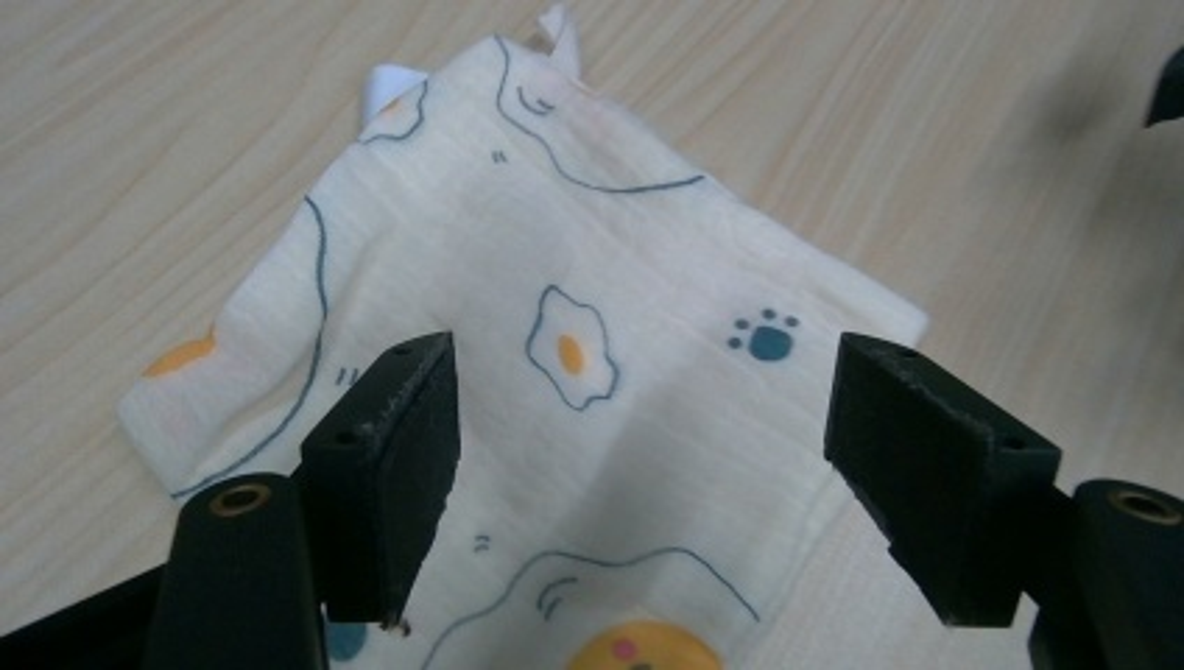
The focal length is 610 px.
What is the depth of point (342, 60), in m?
0.197
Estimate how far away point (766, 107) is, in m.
0.200
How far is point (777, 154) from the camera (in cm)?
19.3
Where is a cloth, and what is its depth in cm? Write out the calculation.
Location: (512, 224)
Edges: (285, 233), (783, 602)
Size in pixels = sqrt((783 - 285)^2 + (602 - 233)^2) = 620 px
True size ≈ 15.3 cm
Depth = focal length * true size / size in pixels = 610 * 15.3 / 620 = 15.1 cm
